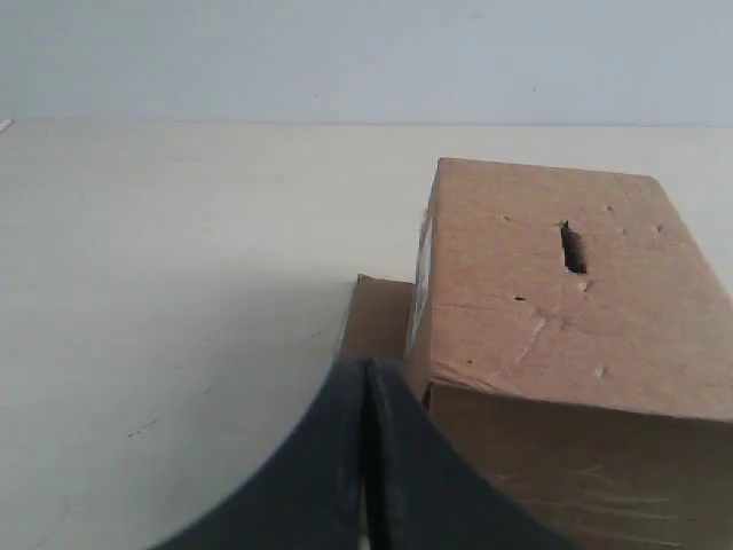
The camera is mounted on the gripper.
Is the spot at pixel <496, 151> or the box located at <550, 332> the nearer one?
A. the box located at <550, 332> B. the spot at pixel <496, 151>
A.
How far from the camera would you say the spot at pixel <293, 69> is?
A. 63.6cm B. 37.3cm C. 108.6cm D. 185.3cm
A.
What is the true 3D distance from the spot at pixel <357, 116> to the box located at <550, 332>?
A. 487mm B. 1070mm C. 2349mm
A.
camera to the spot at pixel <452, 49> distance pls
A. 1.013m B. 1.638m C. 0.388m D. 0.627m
D.
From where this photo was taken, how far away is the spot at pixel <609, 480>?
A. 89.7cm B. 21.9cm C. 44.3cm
B.
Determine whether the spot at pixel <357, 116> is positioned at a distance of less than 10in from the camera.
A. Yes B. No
B.
